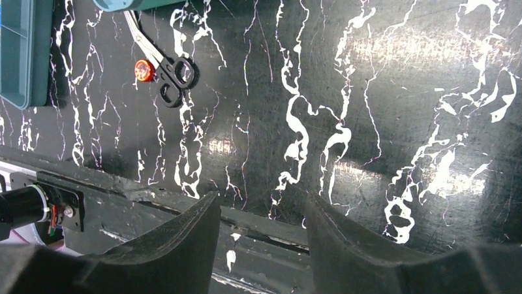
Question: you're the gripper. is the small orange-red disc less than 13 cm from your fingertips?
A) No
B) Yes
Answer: A

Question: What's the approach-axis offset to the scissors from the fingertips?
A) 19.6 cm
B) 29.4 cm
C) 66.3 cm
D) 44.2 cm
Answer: A

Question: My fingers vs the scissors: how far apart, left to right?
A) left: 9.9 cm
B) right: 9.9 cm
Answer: A

